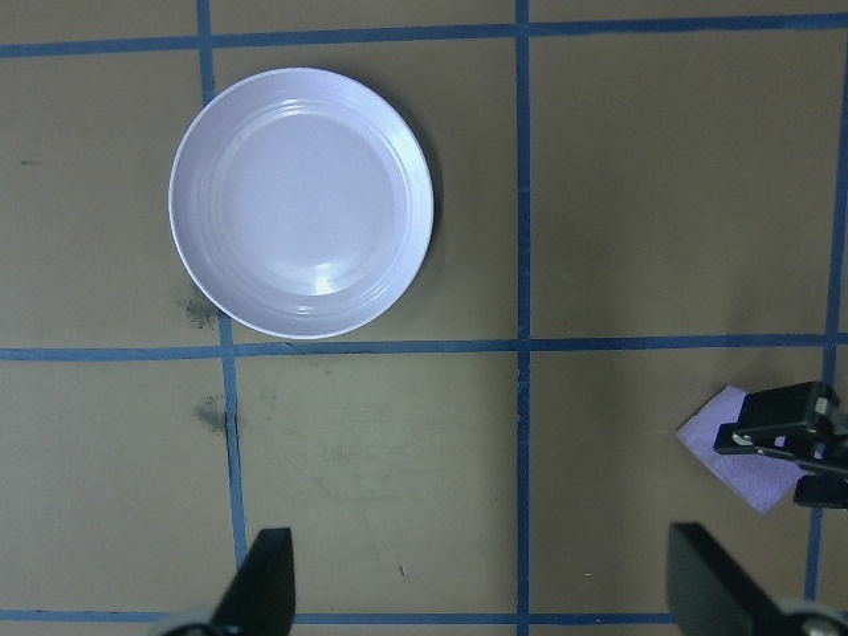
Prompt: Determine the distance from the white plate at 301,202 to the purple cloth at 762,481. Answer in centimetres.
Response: ~42 centimetres

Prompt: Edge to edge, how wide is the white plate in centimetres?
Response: ~20 centimetres

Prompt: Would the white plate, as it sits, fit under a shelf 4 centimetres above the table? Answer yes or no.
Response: yes

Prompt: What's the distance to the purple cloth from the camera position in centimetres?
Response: ~48 centimetres

